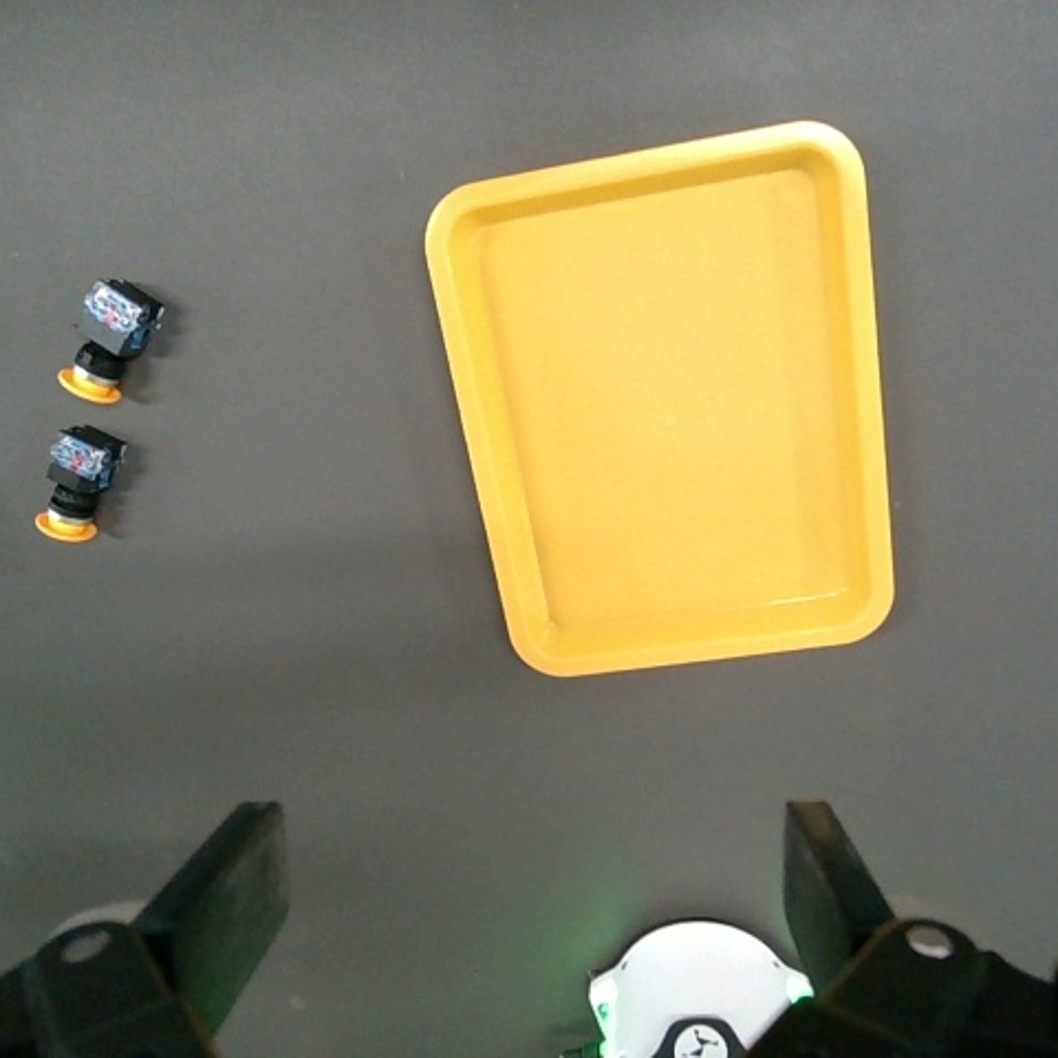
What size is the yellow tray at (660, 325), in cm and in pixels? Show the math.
True span: about 33.2 cm
Edge pixels: (635, 152), (719, 656)
Span in the image = sqrt((719 - 635)^2 + (656 - 152)^2) = 511 px
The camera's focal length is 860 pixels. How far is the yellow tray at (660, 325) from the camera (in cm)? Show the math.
Depth = focal length * true span / span in the image = 860 * 33.2 / 511 = 55.9 cm
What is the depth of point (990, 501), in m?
0.575
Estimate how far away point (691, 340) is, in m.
0.557
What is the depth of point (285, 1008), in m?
0.771
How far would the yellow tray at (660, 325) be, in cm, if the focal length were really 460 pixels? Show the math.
Depth = focal length * true span / span in the image = 460 * 33.2 / 511 = 29.9 cm
